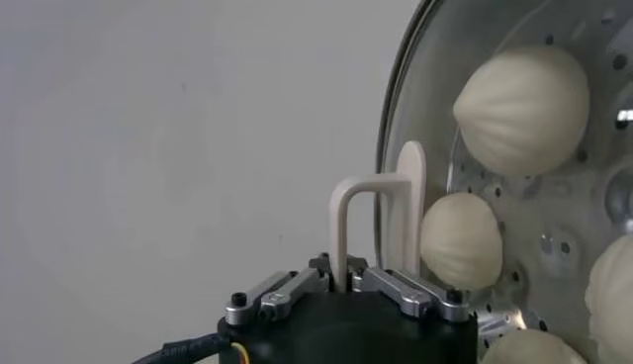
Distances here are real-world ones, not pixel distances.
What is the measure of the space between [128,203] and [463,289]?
0.465 meters

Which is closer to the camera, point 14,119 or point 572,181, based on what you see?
point 572,181

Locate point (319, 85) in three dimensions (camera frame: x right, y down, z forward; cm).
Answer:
(0.5, -15.1, 48.4)

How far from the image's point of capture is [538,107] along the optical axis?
0.175 m

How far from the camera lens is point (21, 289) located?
49.8cm

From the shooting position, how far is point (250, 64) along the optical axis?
47.1 cm

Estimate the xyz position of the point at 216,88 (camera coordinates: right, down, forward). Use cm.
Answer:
(-14.6, -14.3, 47.2)

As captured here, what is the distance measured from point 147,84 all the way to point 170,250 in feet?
0.815

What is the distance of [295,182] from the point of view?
503mm

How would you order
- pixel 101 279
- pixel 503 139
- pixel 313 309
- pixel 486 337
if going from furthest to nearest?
1. pixel 101 279
2. pixel 486 337
3. pixel 503 139
4. pixel 313 309

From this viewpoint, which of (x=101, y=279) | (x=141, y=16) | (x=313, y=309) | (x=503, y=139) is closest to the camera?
(x=313, y=309)

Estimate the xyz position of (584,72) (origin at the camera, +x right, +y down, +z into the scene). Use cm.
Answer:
(14.1, -6.0, 17.0)

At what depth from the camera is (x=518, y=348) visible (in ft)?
0.615

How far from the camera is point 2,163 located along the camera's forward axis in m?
0.468

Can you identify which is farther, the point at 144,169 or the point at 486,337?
the point at 144,169

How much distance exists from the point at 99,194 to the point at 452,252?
1.609 feet

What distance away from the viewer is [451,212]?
0.260 metres

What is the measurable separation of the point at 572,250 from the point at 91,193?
1.861 feet

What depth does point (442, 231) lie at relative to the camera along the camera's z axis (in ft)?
0.847

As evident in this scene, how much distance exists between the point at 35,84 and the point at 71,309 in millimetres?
339

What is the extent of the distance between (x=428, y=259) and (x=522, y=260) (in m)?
0.068

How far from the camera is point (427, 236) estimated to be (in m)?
0.267

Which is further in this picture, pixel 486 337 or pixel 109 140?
pixel 109 140
